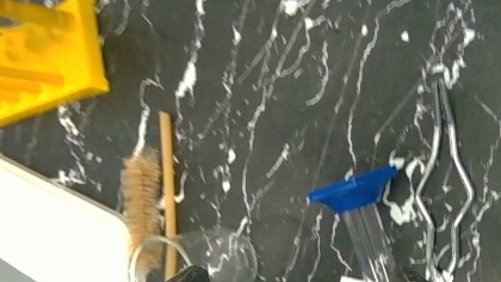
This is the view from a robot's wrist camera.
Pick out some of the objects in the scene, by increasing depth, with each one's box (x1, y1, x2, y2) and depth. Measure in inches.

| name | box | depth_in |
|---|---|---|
| brown test tube brush | [120, 148, 163, 278] | 15.3 |
| wooden stick | [160, 111, 178, 280] | 15.5 |

